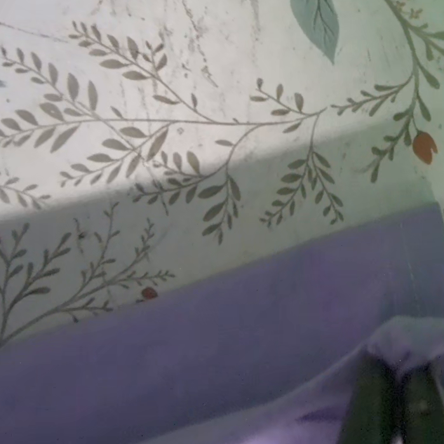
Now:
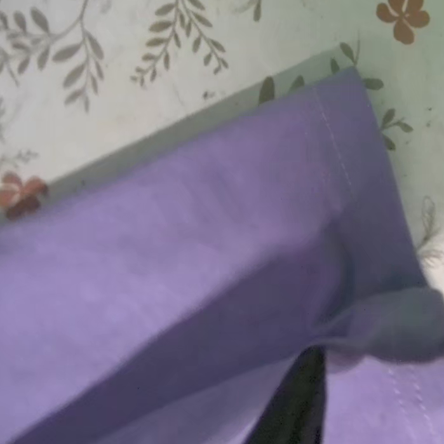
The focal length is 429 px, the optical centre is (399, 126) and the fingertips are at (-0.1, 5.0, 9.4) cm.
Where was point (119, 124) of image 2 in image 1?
[245, 257]
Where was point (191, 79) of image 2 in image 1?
[310, 226]
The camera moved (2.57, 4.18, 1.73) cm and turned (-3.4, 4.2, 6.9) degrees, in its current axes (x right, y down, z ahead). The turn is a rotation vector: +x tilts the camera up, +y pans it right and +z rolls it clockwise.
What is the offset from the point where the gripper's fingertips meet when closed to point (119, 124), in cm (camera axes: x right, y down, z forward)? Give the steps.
Same point in image 1: (245, 257)
Lens distortion: small
Without the rotation = (245, 257) rotated by (3.4, -4.2, -6.9) degrees = (227, 252)
Disparity in y = 252 − 124 = 128 px
Pixels from centre = 252 − 126 = 126 px
Depth = (focal length × move down − pixels from centre × move ahead) / disparity = (429 × 4.18 − 126 × 1.73) / 128 = (1793.22 − 217.98) / 128 = 1575.24 / 128 = 12.3 cm
Right of the camera = (x − centre x) × depth / focal length = (119 − 399) × 12.3 / 429 = -8.0 cm
Down from the camera = (y − centre y) × depth / focal length = (124 − 126) × 12.3 / 429 = -0.1 cm
Offset = (right, down, depth) − fingertips = (-8.0, -0.1, 12.3) − (-0.1, 5.0, 9.4) = (-7.9, -5.1, 2.9) cm
Is that point where the fingertips would close? no
